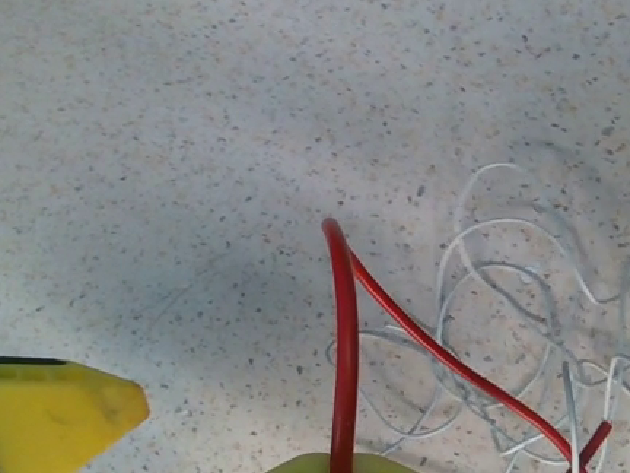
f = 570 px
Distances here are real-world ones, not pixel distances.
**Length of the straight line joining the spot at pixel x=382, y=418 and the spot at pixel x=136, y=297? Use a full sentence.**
The direct distance between the spot at pixel x=382, y=418 and the spot at pixel x=136, y=297 works out to 6.3 in.

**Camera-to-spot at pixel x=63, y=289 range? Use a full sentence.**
The distance between the camera and the spot at pixel x=63, y=289 comes out to 13.9 in.

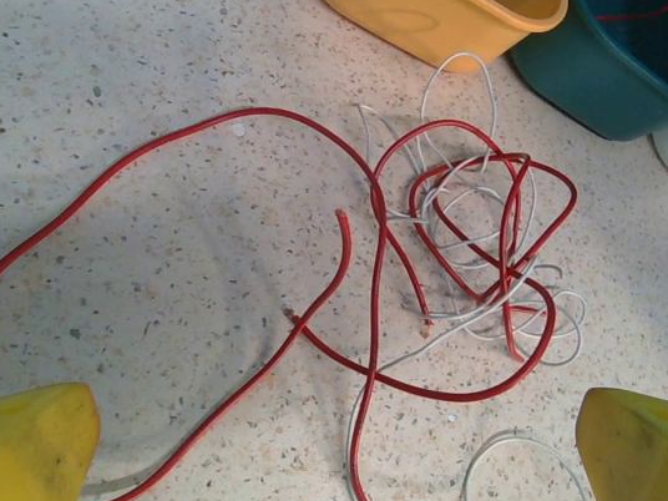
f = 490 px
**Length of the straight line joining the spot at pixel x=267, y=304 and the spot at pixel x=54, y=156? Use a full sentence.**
The direct distance between the spot at pixel x=267, y=304 and the spot at pixel x=54, y=156 works out to 4.2 in.

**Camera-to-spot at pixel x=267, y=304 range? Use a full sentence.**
The distance between the camera and the spot at pixel x=267, y=304 comes out to 8.4 in.

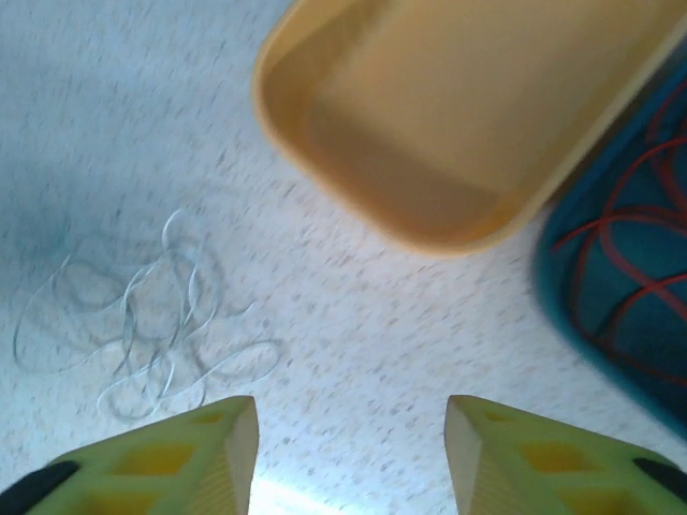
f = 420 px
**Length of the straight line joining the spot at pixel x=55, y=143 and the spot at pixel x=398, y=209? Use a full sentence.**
The direct distance between the spot at pixel x=55, y=143 and the spot at pixel x=398, y=209 works out to 10.3 in.

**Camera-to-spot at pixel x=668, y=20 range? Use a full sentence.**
The distance between the camera and the spot at pixel x=668, y=20 comes out to 9.0 in.

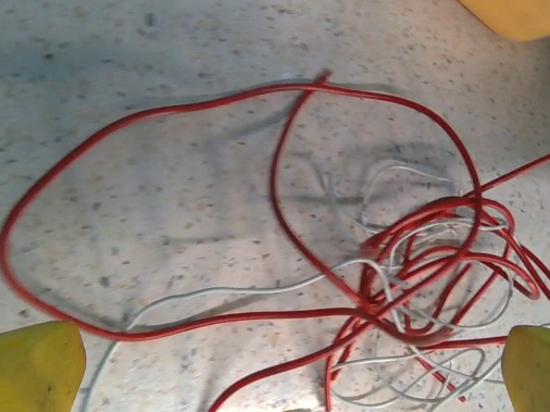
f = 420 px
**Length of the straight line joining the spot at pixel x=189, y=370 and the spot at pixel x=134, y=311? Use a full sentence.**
The direct distance between the spot at pixel x=189, y=370 and the spot at pixel x=134, y=311 works out to 1.3 in.

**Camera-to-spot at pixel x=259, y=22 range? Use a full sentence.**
The distance between the camera and the spot at pixel x=259, y=22 comes out to 7.5 in.

